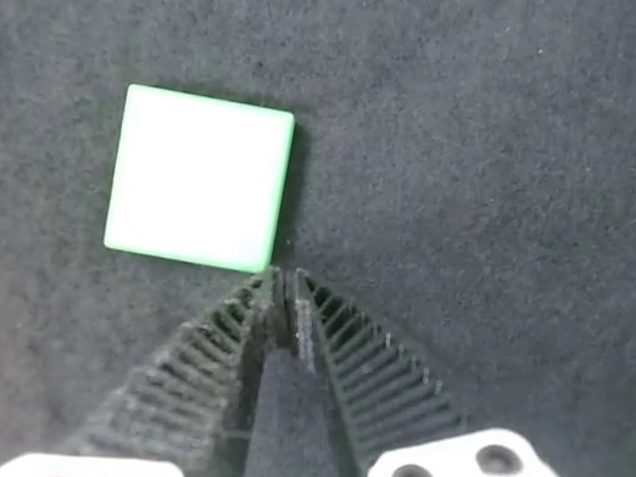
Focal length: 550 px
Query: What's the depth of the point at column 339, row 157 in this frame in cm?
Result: 12.9 cm
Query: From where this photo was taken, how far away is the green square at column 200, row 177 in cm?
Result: 12.0 cm
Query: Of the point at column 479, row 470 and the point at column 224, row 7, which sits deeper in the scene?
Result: The point at column 224, row 7
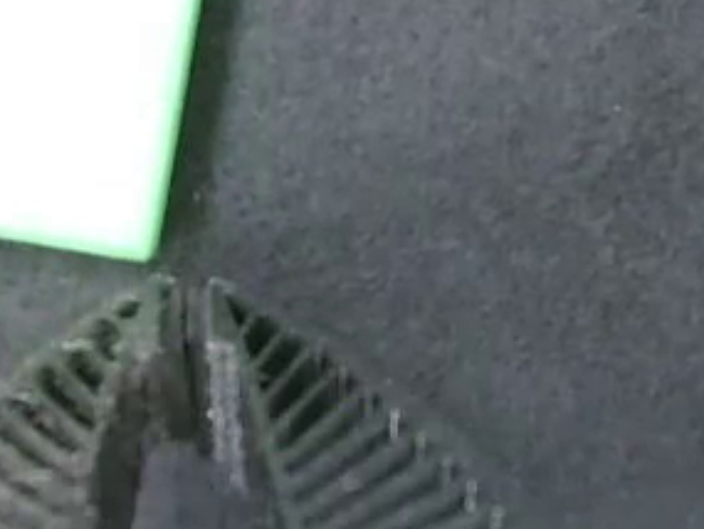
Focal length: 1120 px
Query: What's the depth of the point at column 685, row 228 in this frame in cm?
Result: 13.3 cm
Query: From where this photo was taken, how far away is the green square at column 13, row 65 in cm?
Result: 11.4 cm
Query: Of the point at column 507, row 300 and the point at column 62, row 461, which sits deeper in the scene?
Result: The point at column 507, row 300
